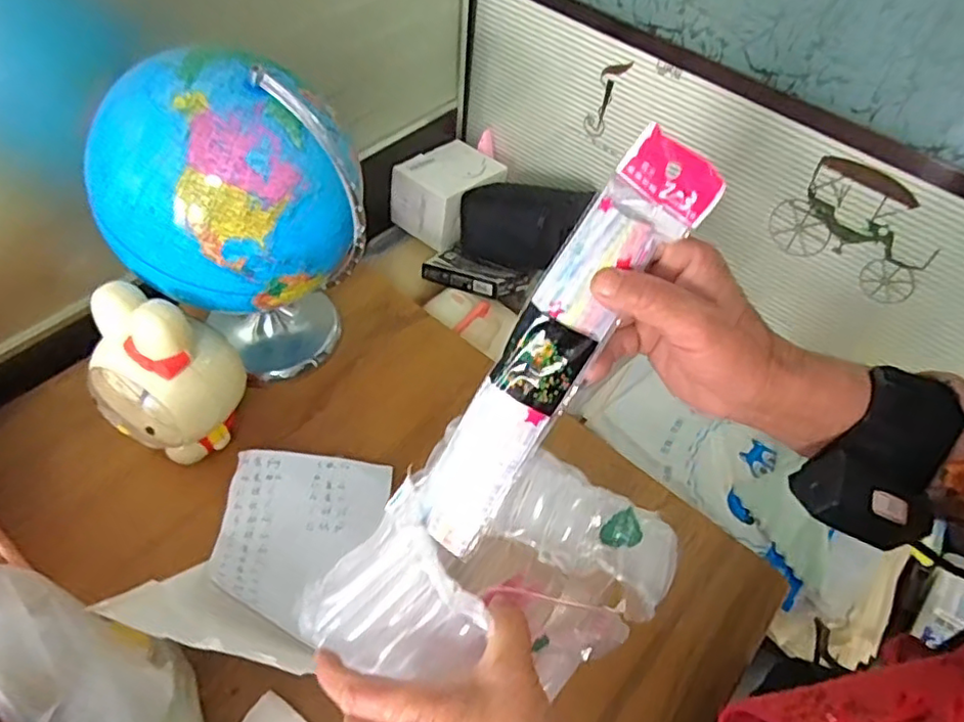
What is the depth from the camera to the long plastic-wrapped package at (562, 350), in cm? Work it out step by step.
Opposite edges: (691, 149), (426, 527)
Actual span across the view ≈ 25.1 cm
Span in pixels = √((691 − 426)² + (527 − 149)²) = 462 px
Focal length ≈ 630 px
Depth = focal length × actual span / span in pixels = 630 × 25.1 / 462 = 34.2 cm
